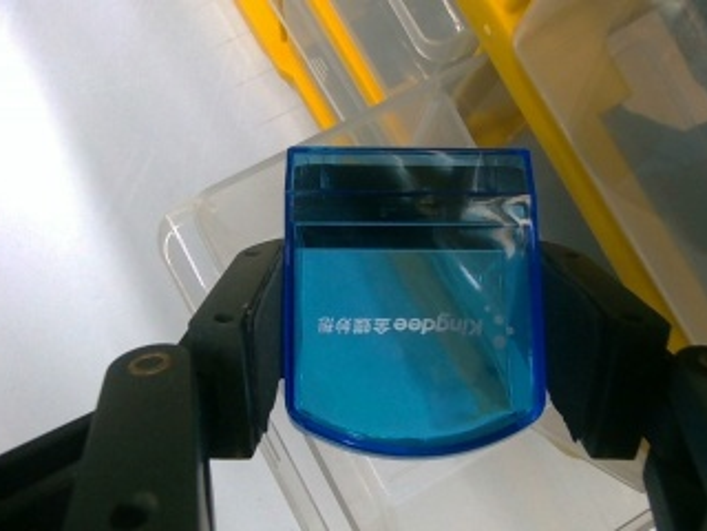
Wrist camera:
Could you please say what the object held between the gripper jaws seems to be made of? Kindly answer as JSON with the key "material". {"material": "plastic"}
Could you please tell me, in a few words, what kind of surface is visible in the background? A smooth, pale grey surface
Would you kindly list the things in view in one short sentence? In view are a translucent blue object with printed text, black gripper jaws, and clear plastic containers with yellow parts.
Say how much deeper the spot at (40, 133) sits than the spot at (586, 421). 228 mm.
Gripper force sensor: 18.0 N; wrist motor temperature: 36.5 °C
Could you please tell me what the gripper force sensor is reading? The gripper force sensor is reading 18.0 N.
Say which is more distant from the camera: the spot at (533, 341) or the spot at (104, 54). The spot at (104, 54).
